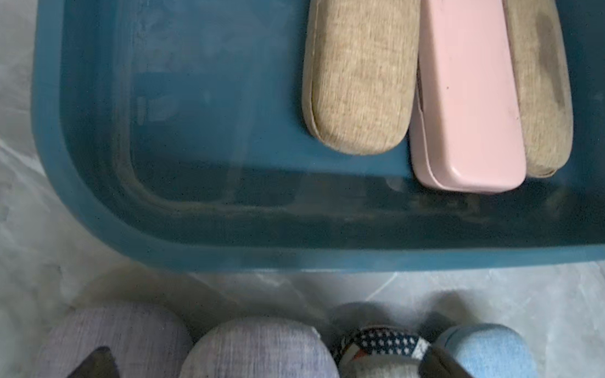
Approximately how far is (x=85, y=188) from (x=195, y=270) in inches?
1.60

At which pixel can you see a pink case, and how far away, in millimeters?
[463, 63], 238 millimeters

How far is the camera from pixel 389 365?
158mm

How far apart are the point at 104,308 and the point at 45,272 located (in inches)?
1.45

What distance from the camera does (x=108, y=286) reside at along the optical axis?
0.545ft

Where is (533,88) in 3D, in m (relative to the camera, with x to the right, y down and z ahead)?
(0.153, -0.064, 0.260)

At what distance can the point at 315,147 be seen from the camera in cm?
22.0

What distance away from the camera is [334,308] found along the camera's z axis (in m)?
0.215

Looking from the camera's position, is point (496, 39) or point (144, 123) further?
point (496, 39)

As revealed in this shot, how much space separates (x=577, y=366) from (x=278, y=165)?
0.849 ft

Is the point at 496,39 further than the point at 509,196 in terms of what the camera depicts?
No

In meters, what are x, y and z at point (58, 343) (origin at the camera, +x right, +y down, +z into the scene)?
(-0.093, 0.054, 0.135)

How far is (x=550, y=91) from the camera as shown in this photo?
266 mm

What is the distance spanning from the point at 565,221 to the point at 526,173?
4.4cm

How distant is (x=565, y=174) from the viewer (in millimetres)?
297

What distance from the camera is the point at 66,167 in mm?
102

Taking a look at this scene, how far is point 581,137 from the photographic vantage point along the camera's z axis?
0.963 feet

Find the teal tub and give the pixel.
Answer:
[84, 63]

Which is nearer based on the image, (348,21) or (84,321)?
(84,321)
